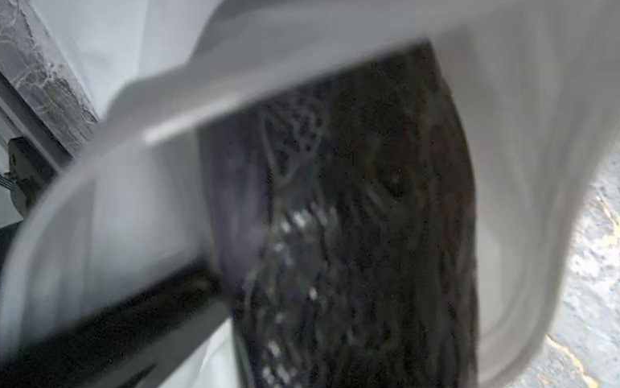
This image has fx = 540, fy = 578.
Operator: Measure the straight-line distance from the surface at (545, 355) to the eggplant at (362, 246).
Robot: As the crow flies, the surface at (545, 355) to the eggplant at (362, 246) is 15.1 centimetres.
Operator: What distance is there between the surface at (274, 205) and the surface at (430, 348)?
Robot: The actual distance between the surface at (274, 205) and the surface at (430, 348) is close to 2.7 centimetres.
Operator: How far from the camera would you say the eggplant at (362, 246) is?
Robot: The scene depth at the eggplant at (362, 246) is 7.0 centimetres.
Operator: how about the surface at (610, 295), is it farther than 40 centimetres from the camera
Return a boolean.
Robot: False
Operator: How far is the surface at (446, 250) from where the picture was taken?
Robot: The scene depth at the surface at (446, 250) is 7.3 centimetres.
